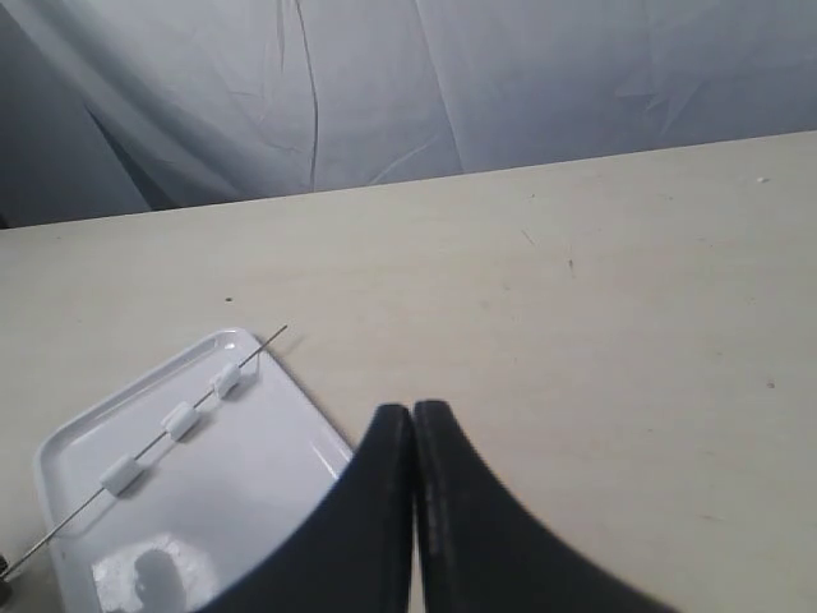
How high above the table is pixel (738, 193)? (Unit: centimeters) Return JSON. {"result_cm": 0.0}
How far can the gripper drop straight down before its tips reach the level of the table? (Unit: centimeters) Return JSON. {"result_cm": 23.7}
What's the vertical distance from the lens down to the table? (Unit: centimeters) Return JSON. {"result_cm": 33.3}
